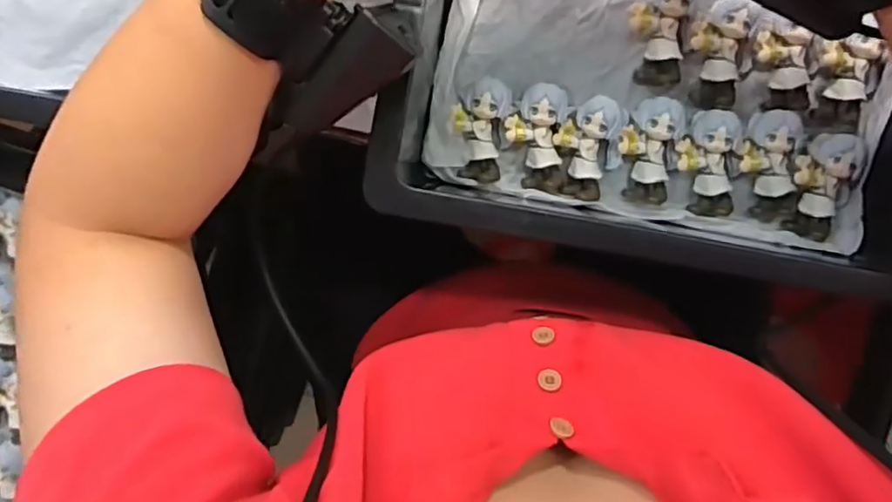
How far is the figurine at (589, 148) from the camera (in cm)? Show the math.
Edges: (606, 95), (586, 201)
True size ≈ 6.4 cm
Size in pixels = √((606 - 586)² + (201 - 95)²) = 108 px
Focal length ≈ 620 px
Depth = focal length × true size / size in pixels = 620 × 6.4 / 108 = 36.7 cm
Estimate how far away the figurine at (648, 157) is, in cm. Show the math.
Edges: (661, 96), (635, 202)
True size ≈ 6.5 cm
Size in pixels = √((661 - 635)² + (202 - 96)²) = 109 px
Depth = focal length × true size / size in pixels = 620 × 6.5 / 109 = 37.0 cm
